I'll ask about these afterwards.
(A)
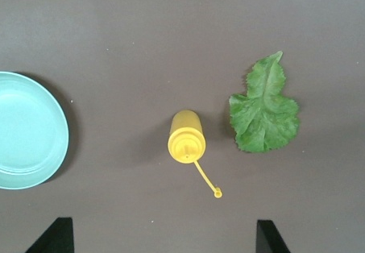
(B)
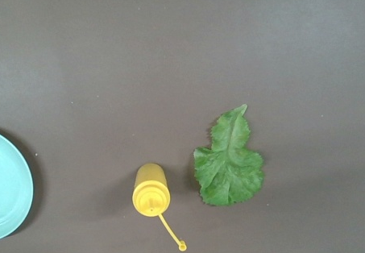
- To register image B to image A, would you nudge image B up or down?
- Up
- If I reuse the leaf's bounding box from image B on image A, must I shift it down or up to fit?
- Up
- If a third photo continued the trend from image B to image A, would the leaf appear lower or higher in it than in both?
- Higher
